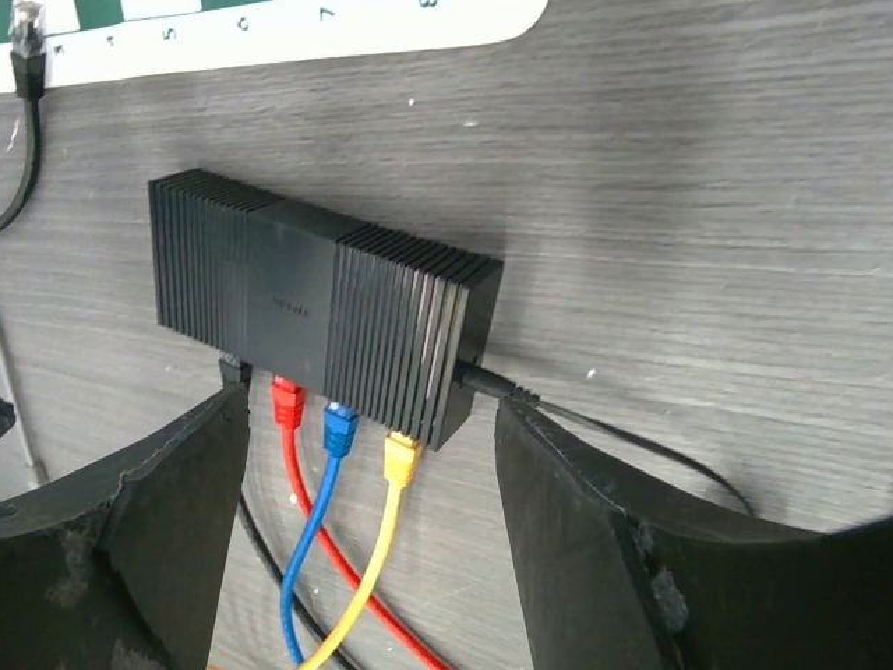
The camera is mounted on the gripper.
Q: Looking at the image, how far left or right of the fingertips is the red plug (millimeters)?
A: left: 35 millimeters
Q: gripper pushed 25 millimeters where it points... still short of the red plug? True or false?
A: true
